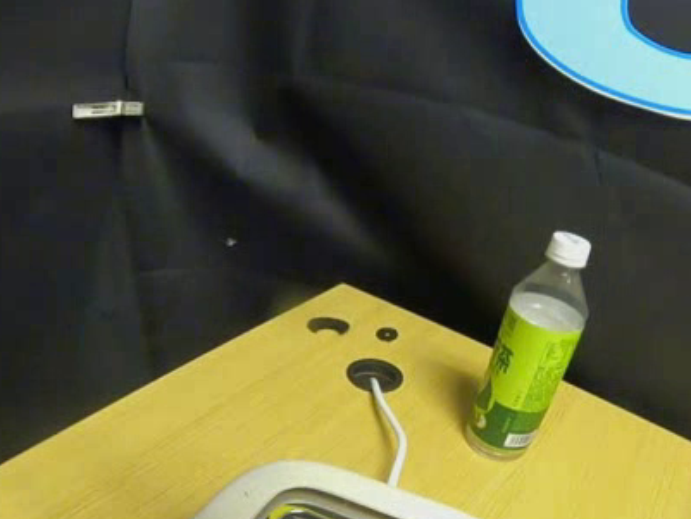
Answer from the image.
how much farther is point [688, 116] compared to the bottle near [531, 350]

6.2 cm

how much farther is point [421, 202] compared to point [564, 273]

27.5 cm

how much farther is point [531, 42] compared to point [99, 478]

15.5 cm

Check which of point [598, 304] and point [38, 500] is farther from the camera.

point [598, 304]

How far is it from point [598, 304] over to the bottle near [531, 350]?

22.2 cm

